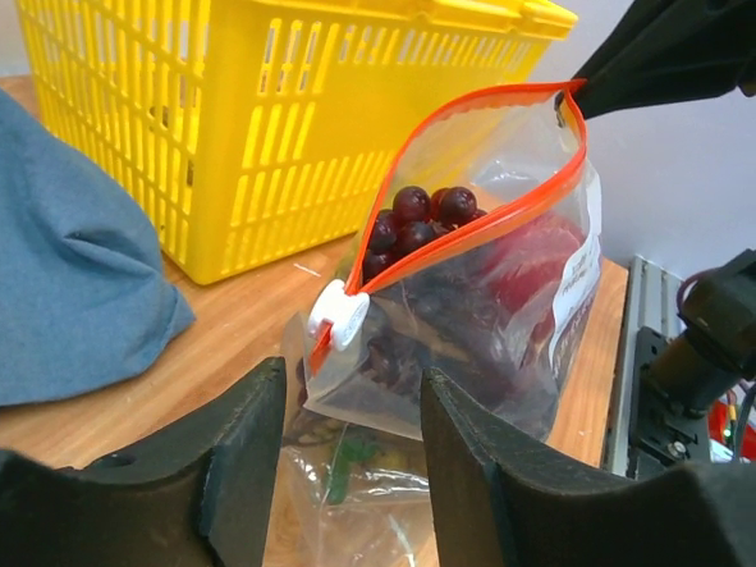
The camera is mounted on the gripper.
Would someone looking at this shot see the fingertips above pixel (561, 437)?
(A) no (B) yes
(B) yes
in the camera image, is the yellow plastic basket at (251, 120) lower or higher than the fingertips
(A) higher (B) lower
(A) higher
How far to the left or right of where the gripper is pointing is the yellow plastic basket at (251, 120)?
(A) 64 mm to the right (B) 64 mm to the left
(B) 64 mm to the left
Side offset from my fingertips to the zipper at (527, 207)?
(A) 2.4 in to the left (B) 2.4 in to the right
(B) 2.4 in to the right
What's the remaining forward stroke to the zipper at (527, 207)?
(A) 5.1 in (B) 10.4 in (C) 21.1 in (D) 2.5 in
(D) 2.5 in
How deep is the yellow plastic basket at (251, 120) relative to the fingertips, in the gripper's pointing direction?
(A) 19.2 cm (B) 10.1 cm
(A) 19.2 cm
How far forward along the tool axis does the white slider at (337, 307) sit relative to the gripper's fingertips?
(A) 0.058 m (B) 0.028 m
(B) 0.028 m
